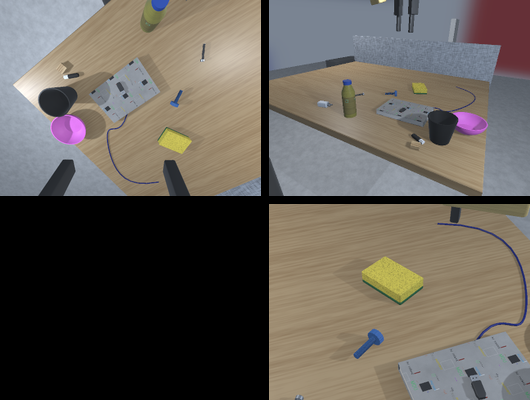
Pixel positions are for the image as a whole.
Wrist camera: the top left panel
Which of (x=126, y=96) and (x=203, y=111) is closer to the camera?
(x=126, y=96)

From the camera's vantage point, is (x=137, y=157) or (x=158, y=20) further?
(x=137, y=157)

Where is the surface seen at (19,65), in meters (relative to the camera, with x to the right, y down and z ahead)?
(-1.093, -0.323, 1.105)

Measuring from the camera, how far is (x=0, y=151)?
4.676ft

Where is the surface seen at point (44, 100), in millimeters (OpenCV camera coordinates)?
(-258, 7, 338)

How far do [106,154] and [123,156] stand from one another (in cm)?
7.5

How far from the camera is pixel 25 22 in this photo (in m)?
0.99

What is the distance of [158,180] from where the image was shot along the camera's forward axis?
0.54 metres

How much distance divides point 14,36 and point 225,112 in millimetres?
1658

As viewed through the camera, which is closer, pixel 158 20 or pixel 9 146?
pixel 158 20

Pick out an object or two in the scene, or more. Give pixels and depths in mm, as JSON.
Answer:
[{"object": "block", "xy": [62, 68], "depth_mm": 358}, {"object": "USB stick", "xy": [120, 88], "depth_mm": 366}, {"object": "bowl", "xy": [68, 129], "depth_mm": 438}, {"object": "book", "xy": [132, 88], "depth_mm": 375}, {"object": "plug", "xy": [71, 76], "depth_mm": 366}, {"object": "cup", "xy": [57, 100], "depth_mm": 382}]

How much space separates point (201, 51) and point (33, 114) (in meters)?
1.65

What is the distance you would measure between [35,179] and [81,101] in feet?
6.53

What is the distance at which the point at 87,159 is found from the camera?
1.48m

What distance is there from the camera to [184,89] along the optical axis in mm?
398

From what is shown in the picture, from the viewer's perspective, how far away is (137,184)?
0.54 metres

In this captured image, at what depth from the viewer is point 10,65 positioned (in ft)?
3.62

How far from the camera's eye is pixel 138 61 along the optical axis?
34.9 cm
